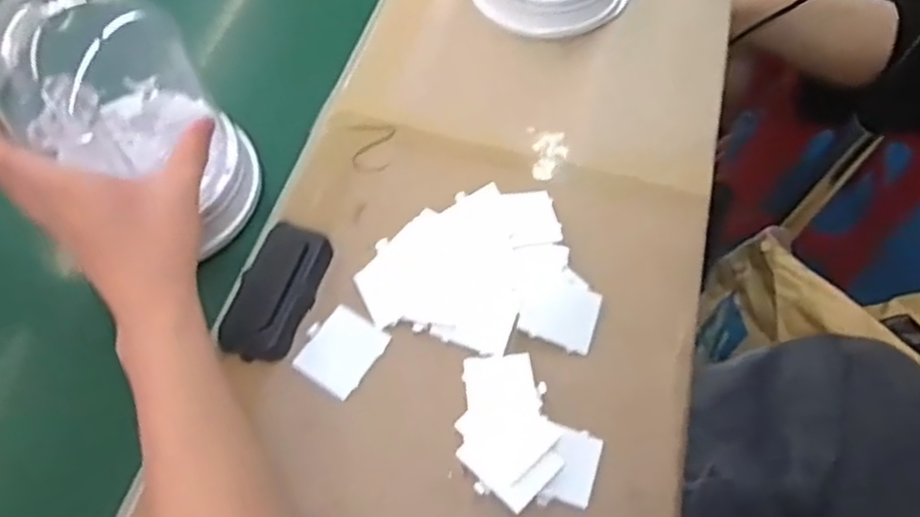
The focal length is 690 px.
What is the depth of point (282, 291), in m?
0.490
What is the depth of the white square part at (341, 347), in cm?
49.4
